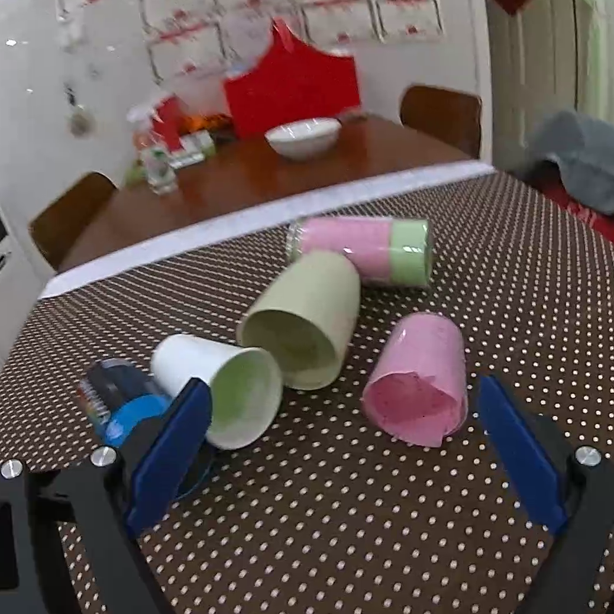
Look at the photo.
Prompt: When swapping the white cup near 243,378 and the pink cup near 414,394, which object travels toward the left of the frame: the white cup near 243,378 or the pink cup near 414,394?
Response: the pink cup

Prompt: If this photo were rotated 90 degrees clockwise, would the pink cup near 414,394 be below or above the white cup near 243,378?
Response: below

